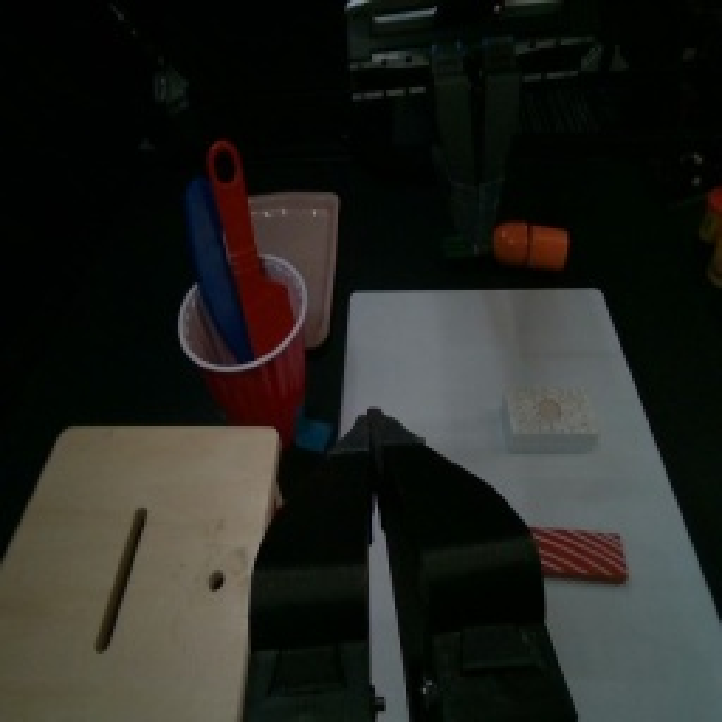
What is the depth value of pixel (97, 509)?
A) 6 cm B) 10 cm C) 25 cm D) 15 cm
C
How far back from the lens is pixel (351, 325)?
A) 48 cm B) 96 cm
A
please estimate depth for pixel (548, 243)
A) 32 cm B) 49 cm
B
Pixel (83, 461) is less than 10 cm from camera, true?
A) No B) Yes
A
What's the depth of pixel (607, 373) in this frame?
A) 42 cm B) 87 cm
A
